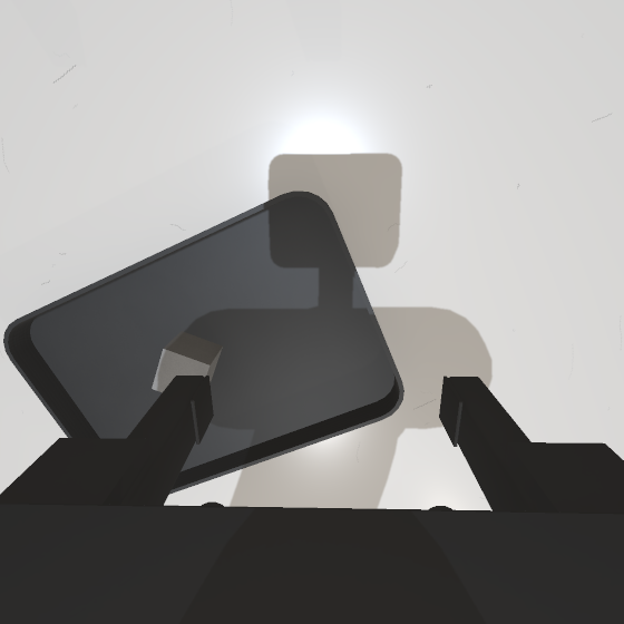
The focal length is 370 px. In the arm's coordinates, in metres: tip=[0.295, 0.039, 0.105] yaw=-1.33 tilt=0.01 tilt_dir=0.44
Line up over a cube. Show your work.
Cube: pixel (186, 359)
Going straight down, the gripper lands at: (325, 326)
Error right in the picture ~ -0.066 m
Error up in the picture ~ -0.009 m
Picture right, in the arm's axes = (cos(yaw), sin(yaw)) = (cos(-1.33), sin(-1.33)) = (0.238, -0.971)
Picture up, in the arm's axes = (-sin(yaw), cos(yaw)) = (0.971, 0.238)
Move = error right * picture right + error up * picture up = -0.066 * (0.238, -0.971) + (-0.009) * (0.971, 0.238) = (-0.024, 0.062) m
Target = tip + move = (0.295, 0.039) + (-0.024, 0.062) = (0.271, 0.101) m
Distance to move = sqrt((-0.024)**2 + 0.062**2) = 0.066 m
Lined up to begin with (within 0.02 m)? 0.066 >= 0.02, so no
